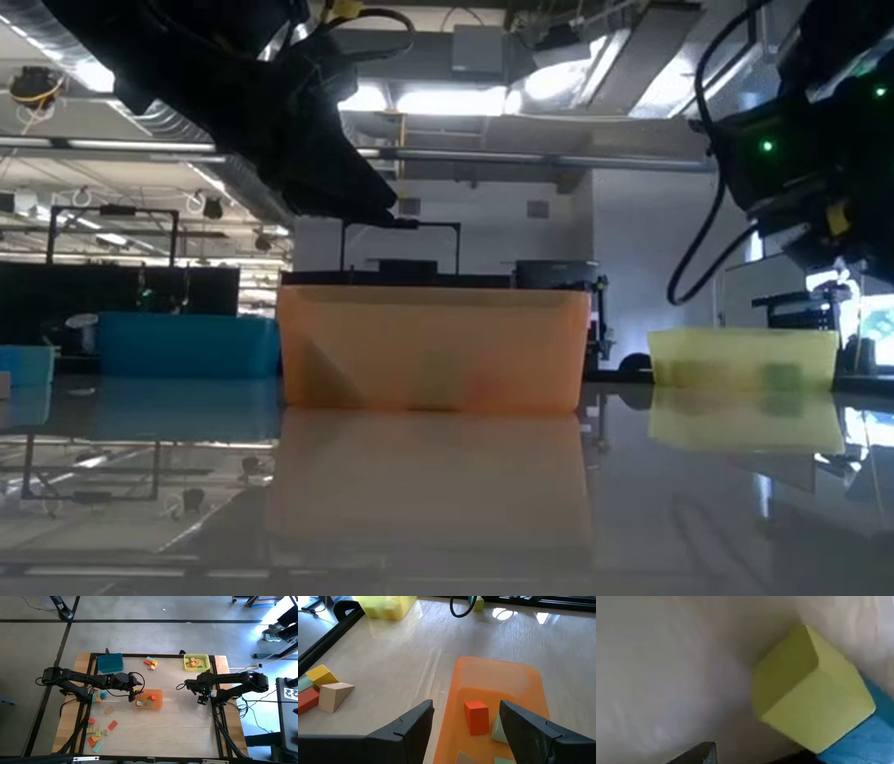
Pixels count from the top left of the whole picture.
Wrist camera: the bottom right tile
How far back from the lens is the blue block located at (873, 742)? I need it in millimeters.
It's 135 millimeters away.
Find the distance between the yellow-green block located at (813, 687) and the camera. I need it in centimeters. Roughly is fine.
Its depth is about 12 centimeters.
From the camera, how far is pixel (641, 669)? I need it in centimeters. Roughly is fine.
Estimated at 14 centimeters.
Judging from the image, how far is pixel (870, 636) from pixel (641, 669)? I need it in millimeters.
I get 90 millimeters.
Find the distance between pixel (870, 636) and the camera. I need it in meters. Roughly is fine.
About 0.14 meters.
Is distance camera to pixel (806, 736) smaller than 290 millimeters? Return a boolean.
True
